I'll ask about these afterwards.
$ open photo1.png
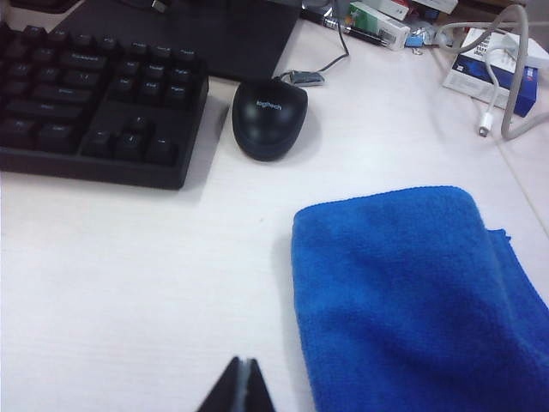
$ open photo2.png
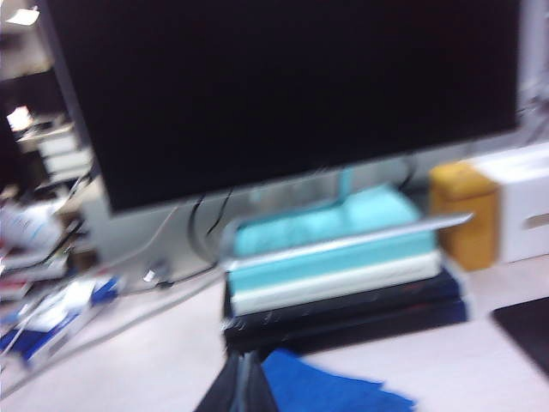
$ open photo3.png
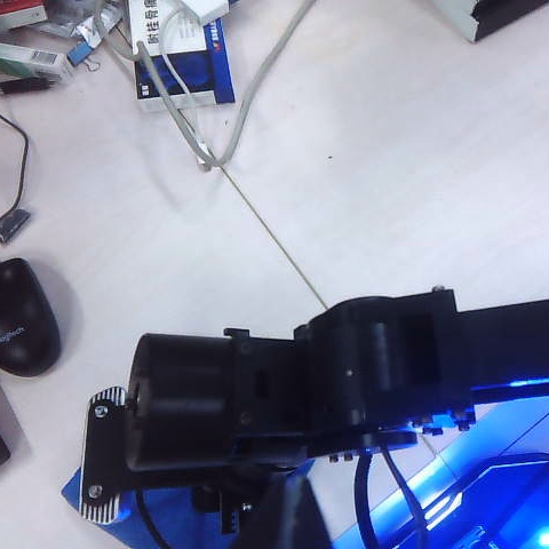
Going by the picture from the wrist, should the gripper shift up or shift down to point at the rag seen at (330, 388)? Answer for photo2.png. Shift down, then it points at the rag seen at (330, 388).
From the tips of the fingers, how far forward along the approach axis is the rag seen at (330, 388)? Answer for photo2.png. About 18.1 centimeters, forward only.
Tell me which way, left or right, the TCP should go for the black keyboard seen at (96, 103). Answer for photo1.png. That's left.
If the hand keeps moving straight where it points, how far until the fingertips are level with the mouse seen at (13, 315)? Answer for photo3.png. 29.7 centimeters along the approach axis.
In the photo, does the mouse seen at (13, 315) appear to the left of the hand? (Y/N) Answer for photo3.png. Y.
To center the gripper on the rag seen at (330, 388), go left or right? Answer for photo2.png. My answer: right.
